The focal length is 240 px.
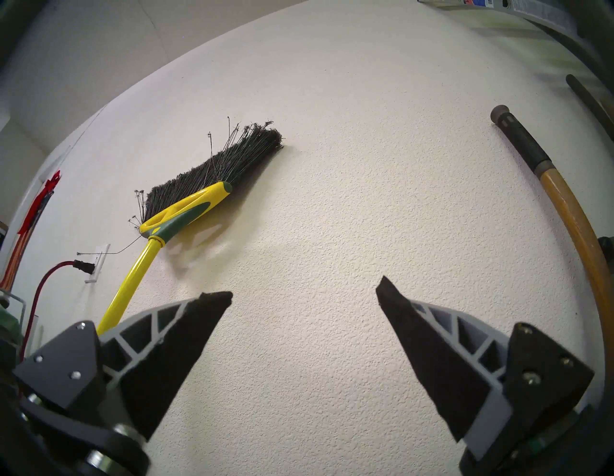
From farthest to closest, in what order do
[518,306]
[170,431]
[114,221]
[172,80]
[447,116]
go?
[172,80] → [114,221] → [447,116] → [170,431] → [518,306]

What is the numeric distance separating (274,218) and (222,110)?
1.902ft

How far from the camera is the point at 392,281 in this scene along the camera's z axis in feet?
1.050

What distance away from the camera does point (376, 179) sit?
419mm

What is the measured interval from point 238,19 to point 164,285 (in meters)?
2.136

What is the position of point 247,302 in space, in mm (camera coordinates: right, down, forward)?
(-92, 112, 375)

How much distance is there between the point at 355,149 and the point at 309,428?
482mm

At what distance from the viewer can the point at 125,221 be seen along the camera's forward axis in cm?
63.5

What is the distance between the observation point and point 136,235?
0.579 meters

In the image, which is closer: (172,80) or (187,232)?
(187,232)

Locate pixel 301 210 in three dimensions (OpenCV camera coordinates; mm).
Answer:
(-4, -44, 438)

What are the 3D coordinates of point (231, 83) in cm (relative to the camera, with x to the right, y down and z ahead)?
(-30.3, -62.9, 91.6)

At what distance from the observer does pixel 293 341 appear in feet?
1.055

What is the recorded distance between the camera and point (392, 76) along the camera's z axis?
0.579 m

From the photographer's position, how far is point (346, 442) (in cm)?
23.9

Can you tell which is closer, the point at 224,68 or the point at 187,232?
the point at 187,232

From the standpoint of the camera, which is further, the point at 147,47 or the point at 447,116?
the point at 147,47

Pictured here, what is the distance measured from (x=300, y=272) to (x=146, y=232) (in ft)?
1.053

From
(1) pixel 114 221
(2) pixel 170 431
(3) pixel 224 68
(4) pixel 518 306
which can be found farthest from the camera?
(3) pixel 224 68

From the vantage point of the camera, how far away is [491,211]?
1.058 ft

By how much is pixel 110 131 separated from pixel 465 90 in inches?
72.57

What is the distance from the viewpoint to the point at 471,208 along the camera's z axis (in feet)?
1.100

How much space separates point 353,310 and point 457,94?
0.536m
